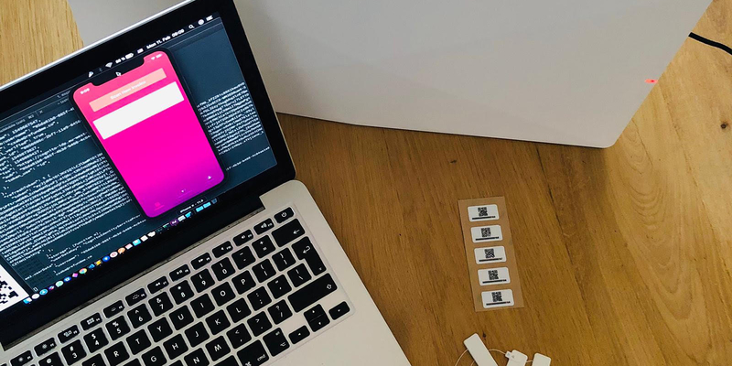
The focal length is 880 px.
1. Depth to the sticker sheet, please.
The camera is separated from the sticker sheet by 76.5 centimeters.
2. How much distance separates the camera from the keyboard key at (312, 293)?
The range from the camera to the keyboard key at (312, 293) is 72.7 centimeters.
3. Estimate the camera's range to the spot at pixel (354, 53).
Seen from the camera, the spot at pixel (354, 53) lies at a depth of 73.9 centimeters.
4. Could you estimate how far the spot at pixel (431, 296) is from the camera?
The range from the camera to the spot at pixel (431, 296) is 75.2 centimeters.
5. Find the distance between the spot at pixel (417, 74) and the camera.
The distance between the lens and the spot at pixel (417, 74) is 75.3 centimeters.
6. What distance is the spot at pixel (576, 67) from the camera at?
The range from the camera to the spot at pixel (576, 67) is 72.5 centimeters.
